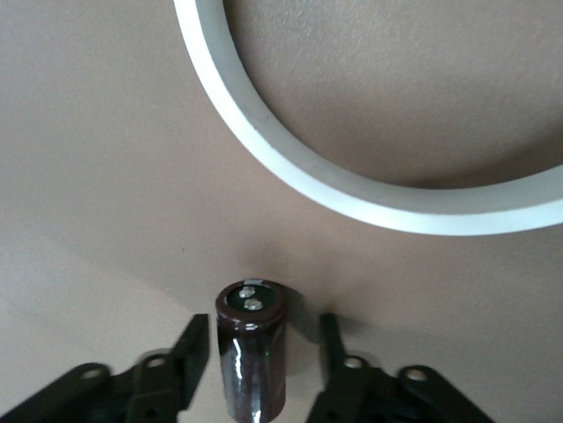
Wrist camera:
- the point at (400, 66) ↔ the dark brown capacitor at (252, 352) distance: 117 mm
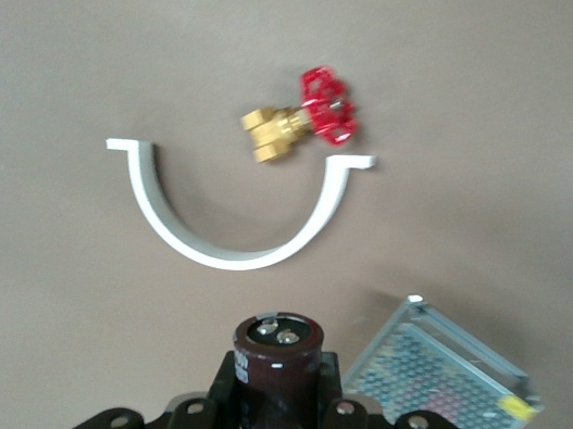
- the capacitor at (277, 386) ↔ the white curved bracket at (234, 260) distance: 190 mm
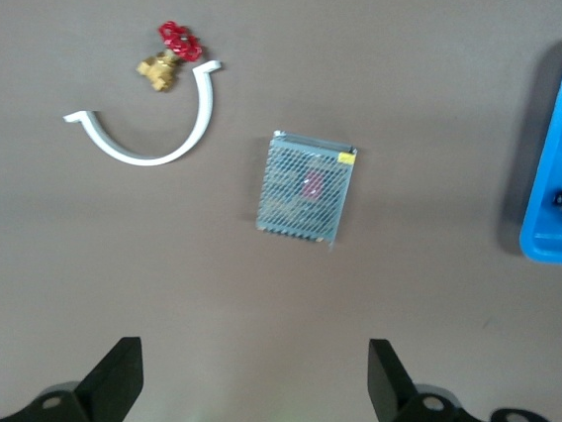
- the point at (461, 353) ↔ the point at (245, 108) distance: 466 mm
